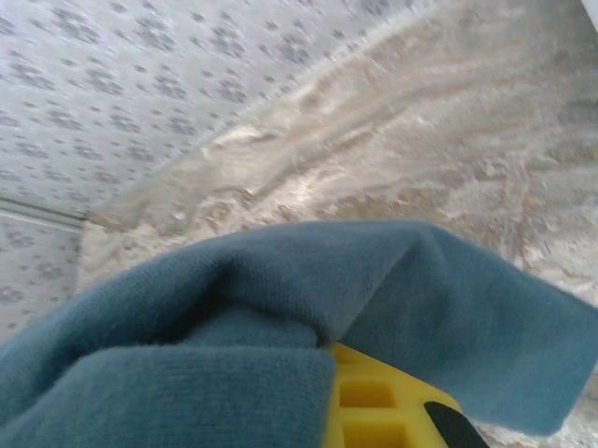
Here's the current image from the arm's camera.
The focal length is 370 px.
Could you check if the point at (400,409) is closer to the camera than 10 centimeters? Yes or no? yes
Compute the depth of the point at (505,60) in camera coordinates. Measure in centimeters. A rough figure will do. 34
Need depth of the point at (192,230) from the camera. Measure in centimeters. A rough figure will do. 56
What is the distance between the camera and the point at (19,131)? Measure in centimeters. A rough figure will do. 57
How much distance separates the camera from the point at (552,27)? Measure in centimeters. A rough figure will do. 33
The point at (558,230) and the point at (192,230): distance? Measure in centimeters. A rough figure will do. 46
